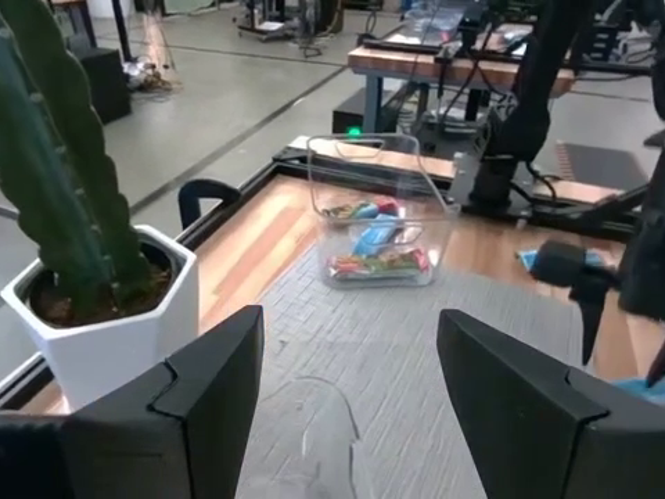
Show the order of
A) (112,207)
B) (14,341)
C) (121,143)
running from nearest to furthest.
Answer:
1. (112,207)
2. (14,341)
3. (121,143)

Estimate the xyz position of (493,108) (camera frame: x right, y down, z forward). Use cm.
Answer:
(23.4, -20.4, 65.8)

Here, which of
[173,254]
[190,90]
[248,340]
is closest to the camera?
[248,340]

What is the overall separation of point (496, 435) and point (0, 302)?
6.876 feet

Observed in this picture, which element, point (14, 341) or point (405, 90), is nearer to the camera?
point (14, 341)

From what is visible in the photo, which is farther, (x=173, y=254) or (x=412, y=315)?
(x=412, y=315)

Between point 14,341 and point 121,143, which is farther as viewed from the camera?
point 121,143

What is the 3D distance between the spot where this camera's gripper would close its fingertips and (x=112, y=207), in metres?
0.265

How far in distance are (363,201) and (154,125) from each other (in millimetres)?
3146

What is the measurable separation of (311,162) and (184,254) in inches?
19.46

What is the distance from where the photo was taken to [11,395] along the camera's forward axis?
40.6 centimetres

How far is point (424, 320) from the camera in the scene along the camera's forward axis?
0.534 m

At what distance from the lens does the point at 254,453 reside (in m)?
0.390

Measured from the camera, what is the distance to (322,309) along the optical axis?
545mm

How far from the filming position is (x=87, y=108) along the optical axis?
27.6cm

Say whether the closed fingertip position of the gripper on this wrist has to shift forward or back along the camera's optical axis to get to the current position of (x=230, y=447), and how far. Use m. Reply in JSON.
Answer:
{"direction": "back", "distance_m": 0.035}

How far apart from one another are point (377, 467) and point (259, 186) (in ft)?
1.757

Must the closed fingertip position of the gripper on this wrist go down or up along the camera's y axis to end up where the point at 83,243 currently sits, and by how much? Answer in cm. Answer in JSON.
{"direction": "up", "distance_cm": 2.5}

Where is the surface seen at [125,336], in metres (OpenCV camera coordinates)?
(-0.153, 0.064, 0.324)

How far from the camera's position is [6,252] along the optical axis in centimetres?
195.6

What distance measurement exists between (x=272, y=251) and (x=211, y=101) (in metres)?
3.692

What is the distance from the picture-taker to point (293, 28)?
571.3cm

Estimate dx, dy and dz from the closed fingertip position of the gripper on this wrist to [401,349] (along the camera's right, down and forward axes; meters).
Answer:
(0.068, 0.090, 0.385)

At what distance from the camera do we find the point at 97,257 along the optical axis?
1.064 ft

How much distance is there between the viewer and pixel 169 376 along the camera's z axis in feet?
0.223

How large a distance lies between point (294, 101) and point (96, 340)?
154.32 inches

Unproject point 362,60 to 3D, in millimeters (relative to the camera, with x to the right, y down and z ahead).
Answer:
(121, -774, 1843)
